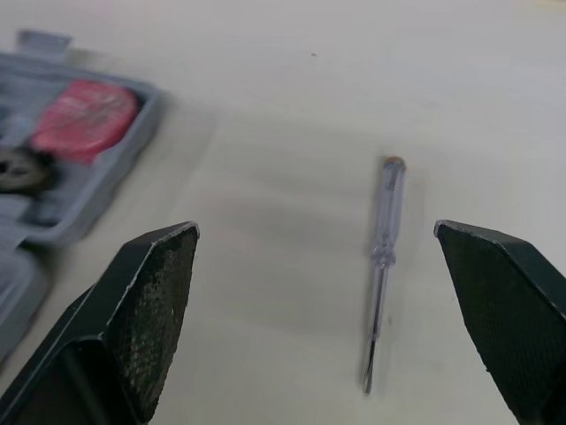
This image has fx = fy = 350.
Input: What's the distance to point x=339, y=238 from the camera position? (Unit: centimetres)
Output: Roughly 19.7cm.
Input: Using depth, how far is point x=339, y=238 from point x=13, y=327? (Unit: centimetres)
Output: Roughly 16.8cm.
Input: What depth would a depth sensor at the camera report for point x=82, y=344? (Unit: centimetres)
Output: Roughly 5.4cm.
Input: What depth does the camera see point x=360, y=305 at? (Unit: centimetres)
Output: Roughly 17.7cm.
